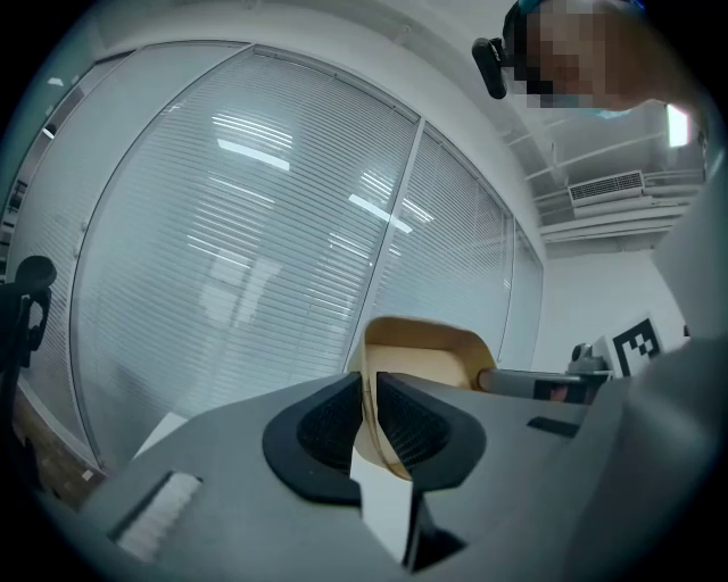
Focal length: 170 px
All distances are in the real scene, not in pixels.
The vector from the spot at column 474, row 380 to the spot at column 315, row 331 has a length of 43 cm.
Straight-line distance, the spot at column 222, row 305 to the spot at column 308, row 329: 25 cm.
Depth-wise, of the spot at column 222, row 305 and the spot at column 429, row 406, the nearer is the spot at column 429, row 406.
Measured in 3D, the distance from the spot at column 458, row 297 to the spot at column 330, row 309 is 61 cm.
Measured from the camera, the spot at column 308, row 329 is 49 cm away.
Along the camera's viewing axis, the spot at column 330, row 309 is 52 cm out.
